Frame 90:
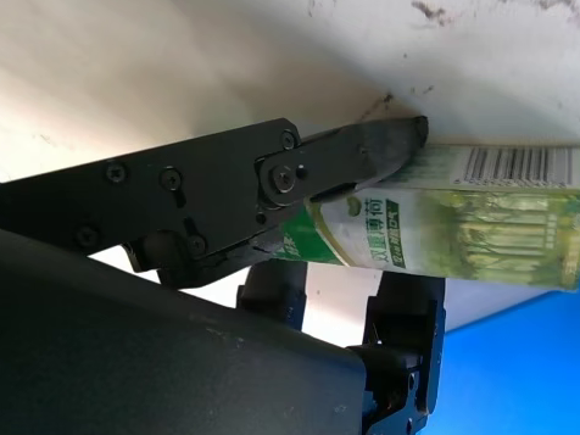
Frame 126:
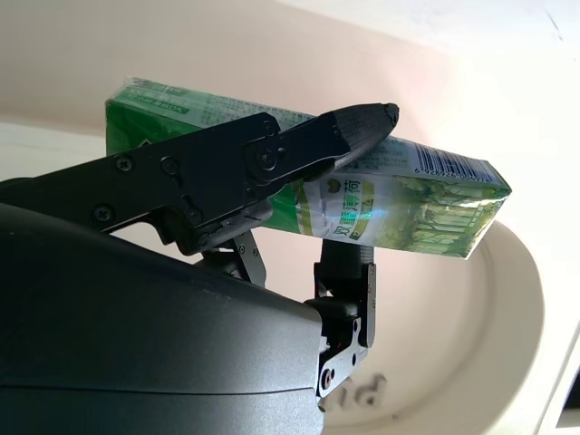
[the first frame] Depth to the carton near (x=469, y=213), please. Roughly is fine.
That's 13cm.

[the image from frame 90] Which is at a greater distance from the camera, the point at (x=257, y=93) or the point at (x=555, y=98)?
The point at (x=257, y=93) is the more distant one.

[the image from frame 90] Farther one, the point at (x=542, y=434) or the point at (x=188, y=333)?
Looks like the point at (x=542, y=434).

